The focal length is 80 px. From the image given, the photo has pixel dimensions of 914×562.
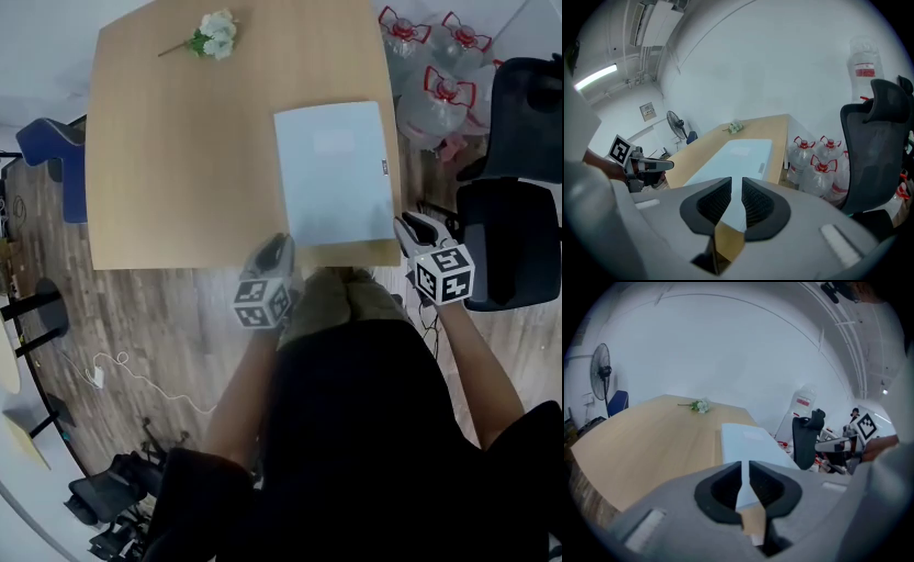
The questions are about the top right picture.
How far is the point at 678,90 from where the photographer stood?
1.50 metres

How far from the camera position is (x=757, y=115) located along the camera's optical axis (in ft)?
3.04

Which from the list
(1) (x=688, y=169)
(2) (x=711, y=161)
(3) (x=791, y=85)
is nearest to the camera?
(2) (x=711, y=161)

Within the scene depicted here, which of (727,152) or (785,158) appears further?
(785,158)

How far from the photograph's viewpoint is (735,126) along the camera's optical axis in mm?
733

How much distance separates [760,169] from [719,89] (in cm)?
110.5

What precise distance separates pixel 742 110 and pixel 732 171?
873mm

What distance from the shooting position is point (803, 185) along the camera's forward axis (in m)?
0.53

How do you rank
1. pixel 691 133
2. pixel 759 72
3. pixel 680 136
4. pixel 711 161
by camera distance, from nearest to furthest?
pixel 711 161 < pixel 759 72 < pixel 691 133 < pixel 680 136

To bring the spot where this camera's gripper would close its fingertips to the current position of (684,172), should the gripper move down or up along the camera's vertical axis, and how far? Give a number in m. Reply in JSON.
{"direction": "down", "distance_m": 0.149}

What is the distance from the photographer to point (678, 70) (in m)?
1.17

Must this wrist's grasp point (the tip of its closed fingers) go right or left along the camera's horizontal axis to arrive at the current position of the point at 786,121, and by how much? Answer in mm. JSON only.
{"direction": "right", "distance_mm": 404}

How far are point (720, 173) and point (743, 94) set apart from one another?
34.70 inches

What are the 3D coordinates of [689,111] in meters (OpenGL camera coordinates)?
(-1.059, 0.570, -1.626)

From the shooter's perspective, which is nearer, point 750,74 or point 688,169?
point 688,169

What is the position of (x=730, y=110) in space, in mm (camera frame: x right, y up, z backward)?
(-98, 371, -1079)

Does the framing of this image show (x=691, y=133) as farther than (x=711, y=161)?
Yes

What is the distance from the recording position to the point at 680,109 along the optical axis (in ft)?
5.87

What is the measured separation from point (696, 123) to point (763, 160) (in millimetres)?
1776

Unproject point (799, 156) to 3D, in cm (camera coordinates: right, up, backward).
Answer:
(58.7, -18.0, -67.4)

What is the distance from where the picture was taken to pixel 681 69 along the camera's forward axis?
1.14 meters

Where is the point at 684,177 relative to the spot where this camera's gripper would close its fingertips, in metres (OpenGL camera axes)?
(-0.275, -0.161, -0.264)

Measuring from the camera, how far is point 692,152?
25.23 inches

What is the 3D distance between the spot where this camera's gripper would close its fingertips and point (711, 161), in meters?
0.25

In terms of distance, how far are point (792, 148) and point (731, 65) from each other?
1.11 m

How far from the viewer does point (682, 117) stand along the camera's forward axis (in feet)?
6.44

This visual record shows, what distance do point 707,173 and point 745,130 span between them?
51.1 centimetres
